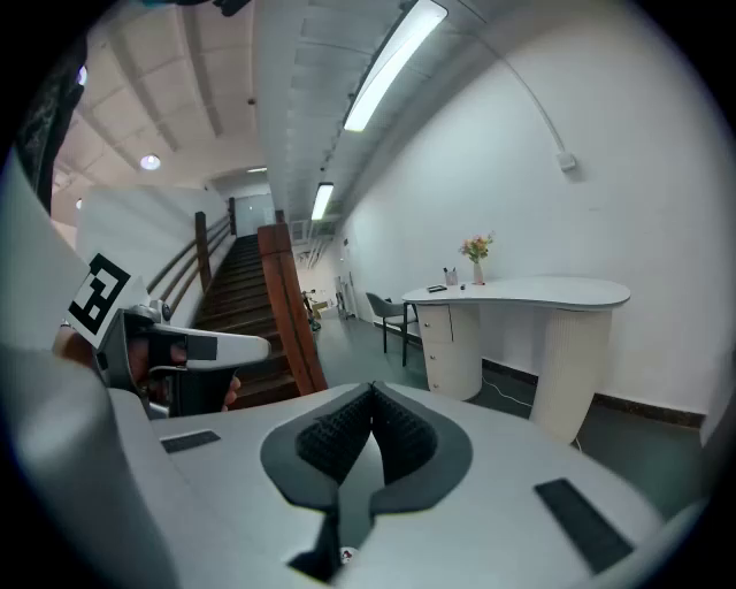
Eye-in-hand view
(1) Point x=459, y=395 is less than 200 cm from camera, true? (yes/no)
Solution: yes
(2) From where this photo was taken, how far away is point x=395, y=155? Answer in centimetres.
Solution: 169.0 cm
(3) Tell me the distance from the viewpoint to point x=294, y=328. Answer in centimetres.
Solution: 89.1 cm
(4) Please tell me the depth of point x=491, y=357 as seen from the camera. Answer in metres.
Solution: 1.226 m
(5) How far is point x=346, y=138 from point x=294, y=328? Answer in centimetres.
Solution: 228.2 cm
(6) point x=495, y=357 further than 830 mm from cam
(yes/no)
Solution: yes
